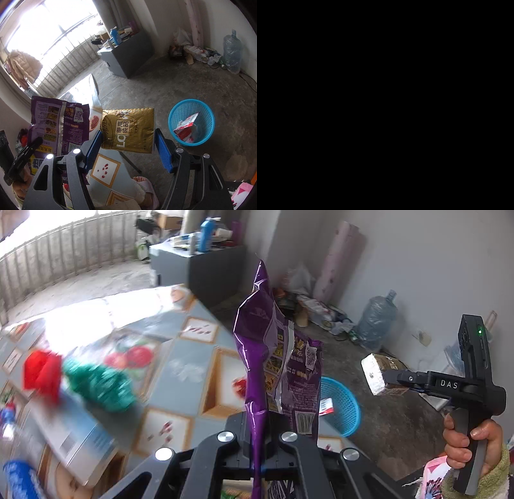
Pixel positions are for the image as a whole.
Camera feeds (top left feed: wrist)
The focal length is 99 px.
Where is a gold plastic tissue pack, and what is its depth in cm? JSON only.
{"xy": [128, 129], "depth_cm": 10.6}
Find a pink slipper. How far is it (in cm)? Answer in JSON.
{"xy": [145, 189], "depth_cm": 41.6}
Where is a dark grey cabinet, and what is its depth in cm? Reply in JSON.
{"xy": [128, 55], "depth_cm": 101.1}
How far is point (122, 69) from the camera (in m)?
1.050
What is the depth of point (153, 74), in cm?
102.3
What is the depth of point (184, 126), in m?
0.429
